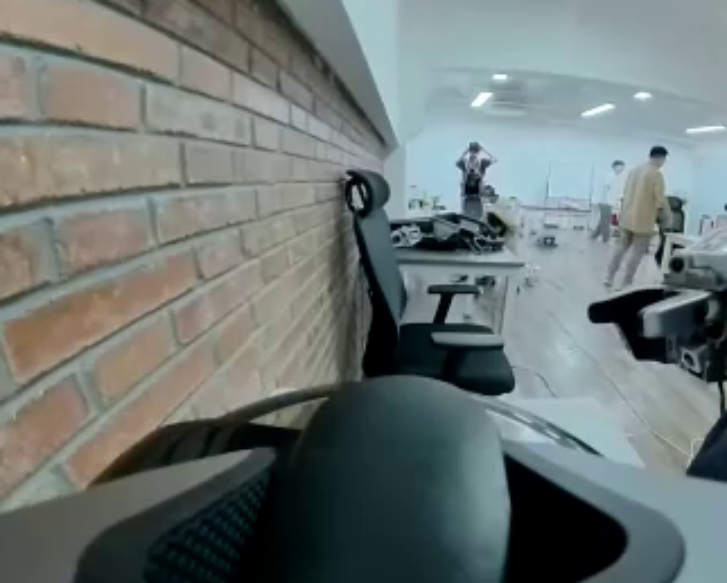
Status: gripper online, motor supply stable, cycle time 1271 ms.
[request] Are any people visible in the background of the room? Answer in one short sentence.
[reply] Yes, there are people in the background.
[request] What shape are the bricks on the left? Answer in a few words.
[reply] Rectangular blocks
[request] Could you figure out which of the spot at pixel (301, 547) and the spot at pixel (545, 290) is farther away?
[reply] The spot at pixel (545, 290)
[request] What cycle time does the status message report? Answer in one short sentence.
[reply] The reported cycle time is 1271 ms.
[request] Where along the depth axis is the spot near (384, 552), counting from the camera? In centimetres, please.
[reply] 7.1 centimetres
[request] Tell me which of the spot at pixel (256, 118) and the spot at pixel (382, 450) is more distant from the lens.
[reply] The spot at pixel (256, 118)
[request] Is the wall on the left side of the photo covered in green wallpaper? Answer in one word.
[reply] No
